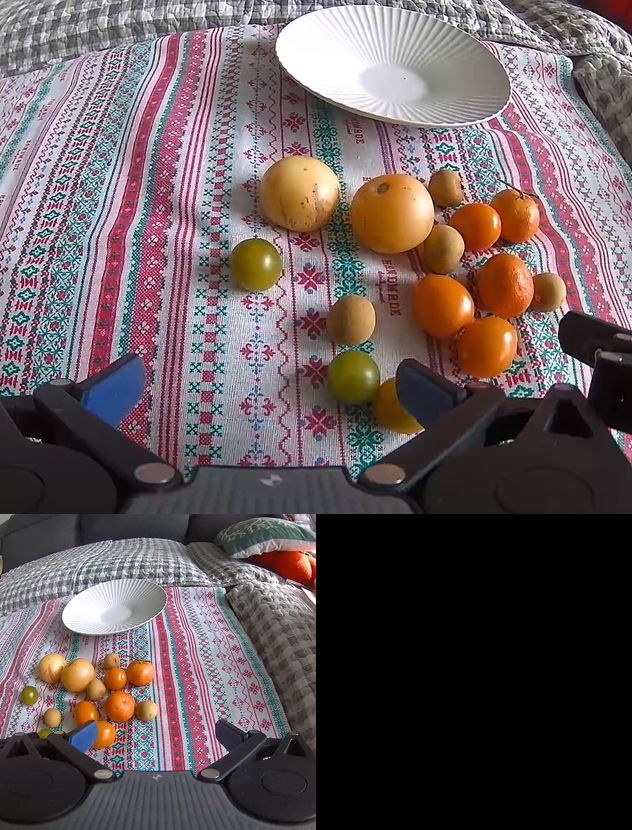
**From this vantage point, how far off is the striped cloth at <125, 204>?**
Approx. 25.5 cm.

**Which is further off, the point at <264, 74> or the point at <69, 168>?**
The point at <264, 74>.

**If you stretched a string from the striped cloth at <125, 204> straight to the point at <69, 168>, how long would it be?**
Approx. 7.8 cm.

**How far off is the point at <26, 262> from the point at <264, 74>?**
Approx. 25.4 cm.

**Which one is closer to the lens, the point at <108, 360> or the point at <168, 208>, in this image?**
The point at <108, 360>.

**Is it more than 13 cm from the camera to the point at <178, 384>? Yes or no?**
Yes.

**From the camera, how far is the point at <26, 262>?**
Approx. 22.4 cm.

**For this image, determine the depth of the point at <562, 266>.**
Approx. 24.1 cm.

